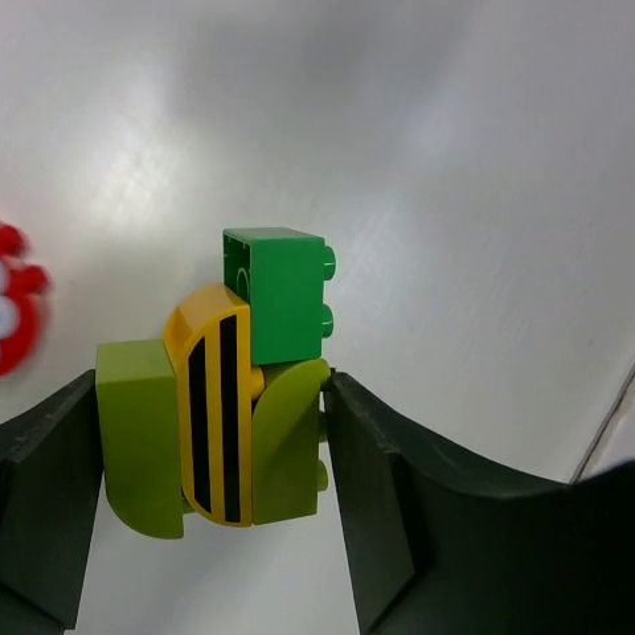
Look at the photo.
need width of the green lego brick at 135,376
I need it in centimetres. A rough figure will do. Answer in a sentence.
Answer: The real-world width of the green lego brick at 135,376 is close to 2cm.
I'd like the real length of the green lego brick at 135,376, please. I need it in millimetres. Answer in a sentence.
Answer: The longest side of the green lego brick at 135,376 is approximately 50mm.
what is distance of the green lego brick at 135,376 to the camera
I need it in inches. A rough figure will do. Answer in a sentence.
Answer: The green lego brick at 135,376 is at a depth of 5in.
